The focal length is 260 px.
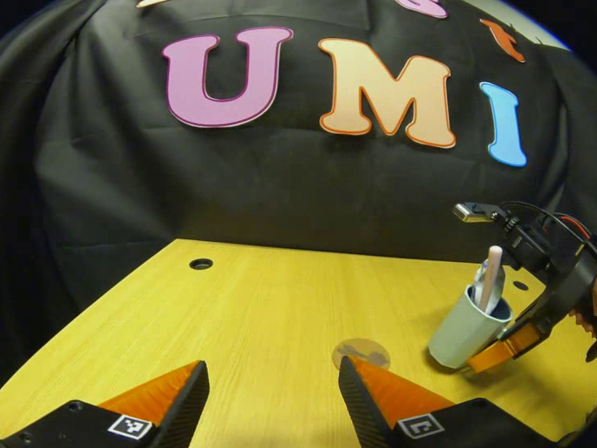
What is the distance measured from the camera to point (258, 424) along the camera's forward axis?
0.18 metres

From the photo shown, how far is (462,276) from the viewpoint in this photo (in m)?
0.55

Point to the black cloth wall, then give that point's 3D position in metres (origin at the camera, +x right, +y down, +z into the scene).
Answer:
[277,191], at (-0.047, -0.082, 0.573)

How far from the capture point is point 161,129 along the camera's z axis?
0.49 metres

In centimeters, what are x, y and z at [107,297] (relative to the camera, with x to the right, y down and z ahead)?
(-33.4, 13.7, 34.8)

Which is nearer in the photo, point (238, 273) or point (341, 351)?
point (341, 351)

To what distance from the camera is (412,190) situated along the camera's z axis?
589mm

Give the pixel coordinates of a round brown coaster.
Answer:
(361, 353)

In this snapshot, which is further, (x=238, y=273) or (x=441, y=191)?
(x=441, y=191)

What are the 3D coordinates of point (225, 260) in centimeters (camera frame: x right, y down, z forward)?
(-15.8, 9.0, 54.3)

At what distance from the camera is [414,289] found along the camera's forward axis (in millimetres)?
477

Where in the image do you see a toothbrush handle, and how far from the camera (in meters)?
(491, 274), 0.222 meters

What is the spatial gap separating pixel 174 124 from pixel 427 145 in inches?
22.81

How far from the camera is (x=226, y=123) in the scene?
0.50m

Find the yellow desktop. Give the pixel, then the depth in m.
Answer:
[260,305], 0.395 m

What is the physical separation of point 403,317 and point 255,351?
248 mm

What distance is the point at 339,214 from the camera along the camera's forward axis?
60.4cm

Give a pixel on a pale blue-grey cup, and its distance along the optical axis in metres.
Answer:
(465, 333), 0.223 metres

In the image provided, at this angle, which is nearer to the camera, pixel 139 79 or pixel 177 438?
pixel 177 438

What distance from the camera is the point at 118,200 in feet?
1.74

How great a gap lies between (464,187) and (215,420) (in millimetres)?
747

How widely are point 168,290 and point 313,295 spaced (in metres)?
0.26
